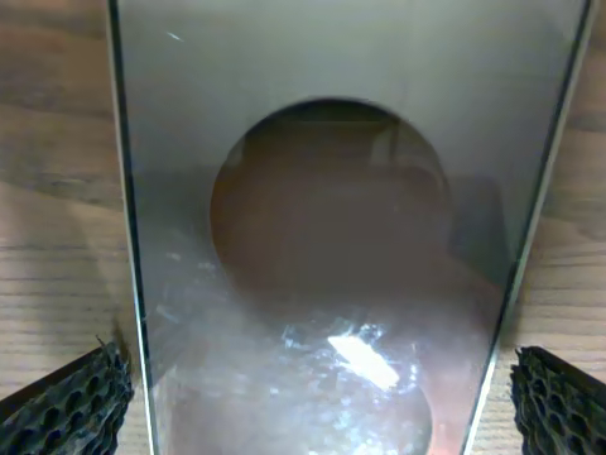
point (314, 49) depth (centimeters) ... 7.2
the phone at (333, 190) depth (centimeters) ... 8.1
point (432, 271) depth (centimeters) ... 8.8
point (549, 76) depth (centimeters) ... 7.5
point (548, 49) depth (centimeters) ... 7.3
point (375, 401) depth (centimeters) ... 10.0
